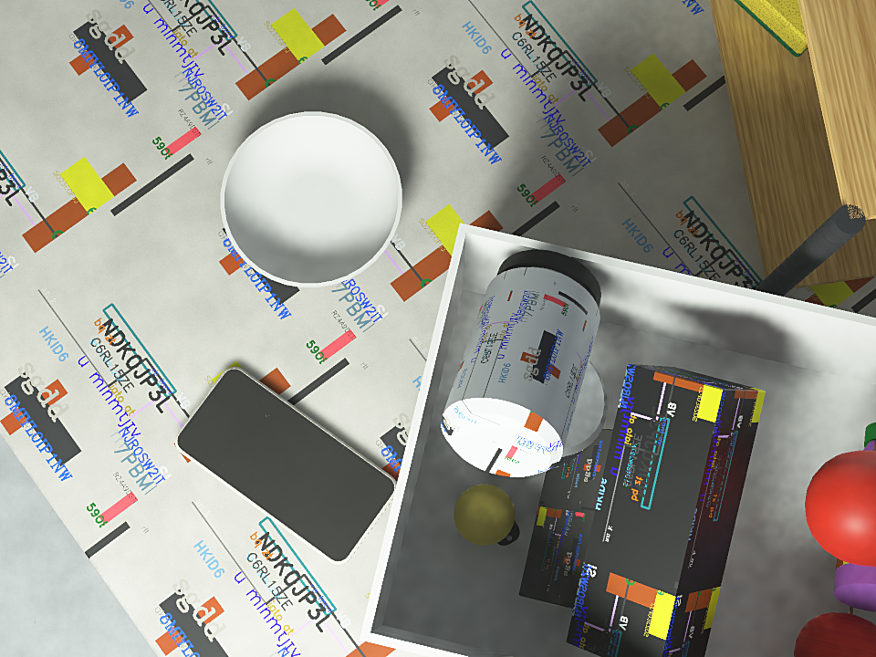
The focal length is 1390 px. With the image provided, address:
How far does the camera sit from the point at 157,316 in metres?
1.027

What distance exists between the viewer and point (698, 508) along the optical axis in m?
0.838

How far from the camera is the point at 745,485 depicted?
100.0cm

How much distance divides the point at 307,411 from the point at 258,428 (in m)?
0.037

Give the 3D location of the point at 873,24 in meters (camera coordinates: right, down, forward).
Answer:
(0.265, -0.185, 0.844)

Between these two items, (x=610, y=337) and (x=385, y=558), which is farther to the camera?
(x=610, y=337)

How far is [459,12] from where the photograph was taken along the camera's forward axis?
1070mm

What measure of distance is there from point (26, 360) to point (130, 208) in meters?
0.137

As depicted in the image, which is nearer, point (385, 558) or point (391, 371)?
point (385, 558)

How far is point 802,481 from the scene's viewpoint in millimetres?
1000

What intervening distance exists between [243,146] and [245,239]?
2.67 inches

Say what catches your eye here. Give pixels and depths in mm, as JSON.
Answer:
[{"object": "phone", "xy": [286, 464], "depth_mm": 999}, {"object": "box", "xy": [664, 514], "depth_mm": 847}]

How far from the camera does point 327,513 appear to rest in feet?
3.255

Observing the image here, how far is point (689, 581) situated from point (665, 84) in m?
0.400

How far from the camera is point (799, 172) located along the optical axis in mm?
1036

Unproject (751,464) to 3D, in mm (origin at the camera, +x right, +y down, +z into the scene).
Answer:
(226, 98, 1003)

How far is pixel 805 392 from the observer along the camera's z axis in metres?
1.012
